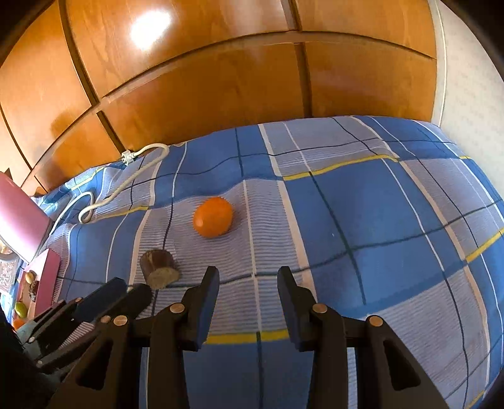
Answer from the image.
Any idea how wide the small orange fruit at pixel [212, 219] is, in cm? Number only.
3.9
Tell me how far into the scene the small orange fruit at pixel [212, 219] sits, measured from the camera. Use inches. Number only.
6.6
